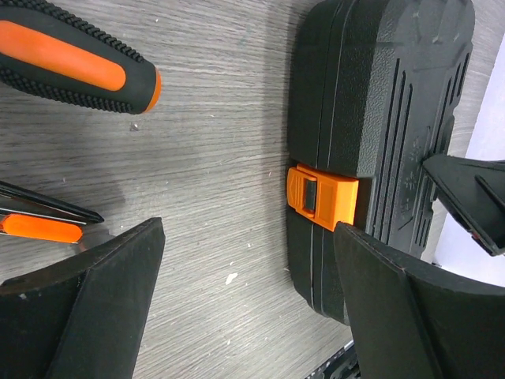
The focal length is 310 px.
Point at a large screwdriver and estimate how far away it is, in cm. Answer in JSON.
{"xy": [57, 57], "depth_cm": 9.8}
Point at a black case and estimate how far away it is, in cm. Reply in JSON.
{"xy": [379, 67], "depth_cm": 16.5}
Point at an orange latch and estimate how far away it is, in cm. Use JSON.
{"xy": [323, 197], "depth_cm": 20.4}
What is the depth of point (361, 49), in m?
0.165
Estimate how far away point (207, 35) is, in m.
0.161
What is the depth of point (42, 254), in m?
0.140
